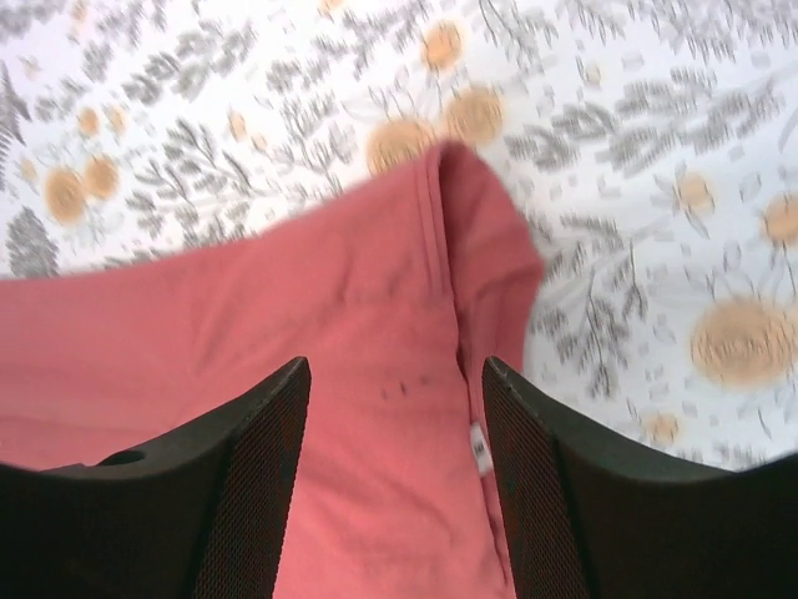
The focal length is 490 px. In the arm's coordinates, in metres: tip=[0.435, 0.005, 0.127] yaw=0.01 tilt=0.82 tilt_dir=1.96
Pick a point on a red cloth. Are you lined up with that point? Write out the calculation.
Red cloth: at (405, 281)
Spot straight below the gripper: (473, 319)
Error right in the picture ≈ -0.036 m
Error up in the picture ≈ 0.018 m
Picture right, in the arm's axes = (cos(yaw), sin(yaw)) = (cos(0.01), sin(0.01)) = (1.000, 0.010)
Picture up, in the arm's axes = (-sin(yaw), cos(yaw)) = (-0.010, 1.000)
Move = error right · picture right + error up · picture up = -0.036 · (1.000, 0.010) + 0.018 · (-0.010, 1.000) = (-0.036, 0.018) m
Goal = tip + move = (0.435, 0.005) + (-0.036, 0.018) = (0.399, 0.023) m
Length of the move = √((-0.036)² + 0.018²) = 0.040 m
Lined up (within 0.02 m)? 0.040 ≥ 0.02, so no
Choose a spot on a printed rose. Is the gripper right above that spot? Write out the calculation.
Printed rose: at (743, 337)
Spot straight below the gripper: (473, 319)
Error right in the picture ≈ 0.118 m
Error up in the picture ≈ -0.003 m
Picture right, in the arm's axes = (cos(yaw), sin(yaw)) = (cos(0.01), sin(0.01)) = (1.000, 0.010)
Picture up, in the arm's axes = (-sin(yaw), cos(yaw)) = (-0.010, 1.000)
Move = error right · picture right + error up · picture up = 0.118 · (1.000, 0.010) + (-0.003) · (-0.010, 1.000) = (0.118, -0.002) m
Goal = tip + move = (0.435, 0.005) + (0.118, -0.002) = (0.553, 0.003) m
Length of the move = √(0.118² + (-0.002)²) = 0.118 m
Lined up (within 0.02 m)? 0.118 ≥ 0.02, so no
